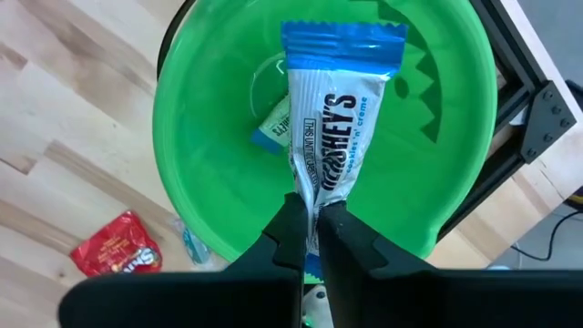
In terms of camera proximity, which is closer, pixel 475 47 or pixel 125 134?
pixel 475 47

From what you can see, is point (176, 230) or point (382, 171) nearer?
point (382, 171)

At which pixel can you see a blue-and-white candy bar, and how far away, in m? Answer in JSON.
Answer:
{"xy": [336, 128], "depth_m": 0.086}

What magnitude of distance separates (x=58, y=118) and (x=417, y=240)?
28.4 cm

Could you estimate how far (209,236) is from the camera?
0.488 feet

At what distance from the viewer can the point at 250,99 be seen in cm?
24.4

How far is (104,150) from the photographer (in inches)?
10.08

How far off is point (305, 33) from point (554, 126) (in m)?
0.339

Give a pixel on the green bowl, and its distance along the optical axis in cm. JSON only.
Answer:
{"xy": [209, 173], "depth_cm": 17.0}

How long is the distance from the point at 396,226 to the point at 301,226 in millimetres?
122

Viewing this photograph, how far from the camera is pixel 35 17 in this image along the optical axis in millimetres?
216

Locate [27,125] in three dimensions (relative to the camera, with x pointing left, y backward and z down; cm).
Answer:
(21.3, -23.9, -3.0)

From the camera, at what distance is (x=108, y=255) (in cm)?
28.1

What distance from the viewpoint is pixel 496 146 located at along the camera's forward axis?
31.2 cm

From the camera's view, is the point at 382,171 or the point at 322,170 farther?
the point at 382,171

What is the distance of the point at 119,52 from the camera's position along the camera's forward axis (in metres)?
0.232

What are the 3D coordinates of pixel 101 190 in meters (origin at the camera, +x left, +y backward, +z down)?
(0.171, -0.267, 0.026)

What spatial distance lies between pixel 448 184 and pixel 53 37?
0.294 m

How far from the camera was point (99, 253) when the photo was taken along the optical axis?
0.281 meters
